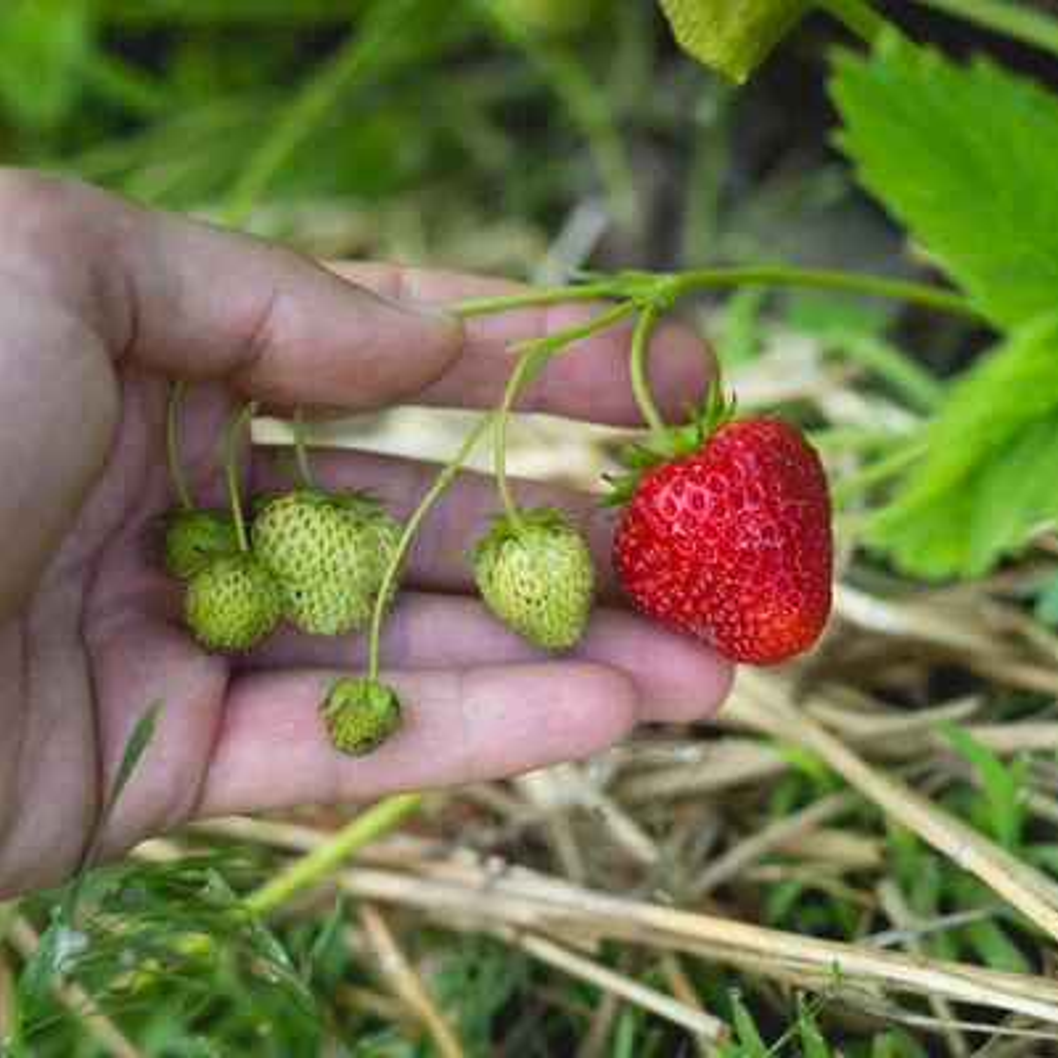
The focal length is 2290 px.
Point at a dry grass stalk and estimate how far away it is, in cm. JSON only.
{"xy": [715, 940], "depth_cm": 34.4}
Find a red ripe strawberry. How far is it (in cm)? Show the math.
Position in the image: (731, 538)
Edges: (696, 416), (765, 662)
Span in pixels = sqrt((765 - 696)^2 + (662 - 416)^2) = 255 px
Physical span: about 3.5 cm
Distance = focal length * physical span / span in pixels = 2290 * 3.5 / 255 = 31.4 cm
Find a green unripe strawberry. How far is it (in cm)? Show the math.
Position in the image: (321, 556)
Edges: (292, 490), (355, 628)
Span in pixels = sqrt((355 - 292)^2 + (628 - 490)^2) = 152 px
Physical span: about 2.1 cm
Distance = focal length * physical span / span in pixels = 2290 * 2.1 / 152 = 31.6 cm
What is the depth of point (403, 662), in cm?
34.3
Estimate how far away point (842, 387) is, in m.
0.438
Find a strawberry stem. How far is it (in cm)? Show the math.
Position in the image: (477, 435)
Edges: (368, 678), (625, 302)
Span in pixels = sqrt((625 - 368)^2 + (678 - 302)^2) = 455 px
Physical span: about 6.5 cm
Distance = focal length * physical span / span in pixels = 2290 * 6.5 / 455 = 32.7 cm
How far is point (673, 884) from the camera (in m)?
0.368
